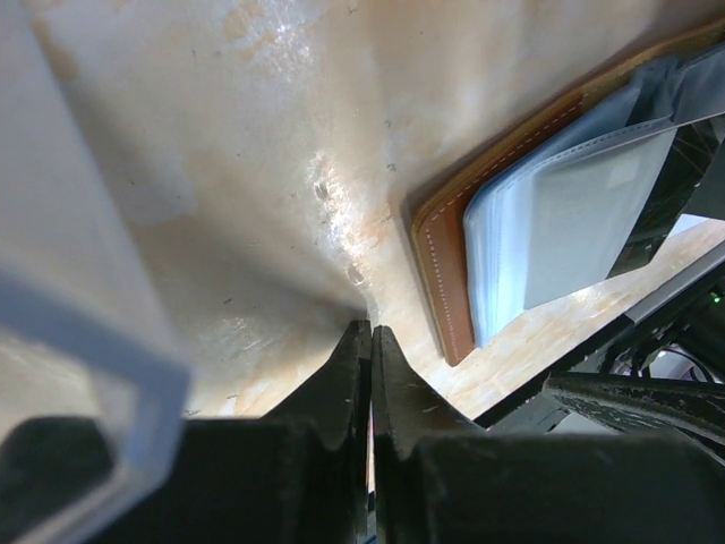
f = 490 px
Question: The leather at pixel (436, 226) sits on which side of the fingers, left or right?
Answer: right

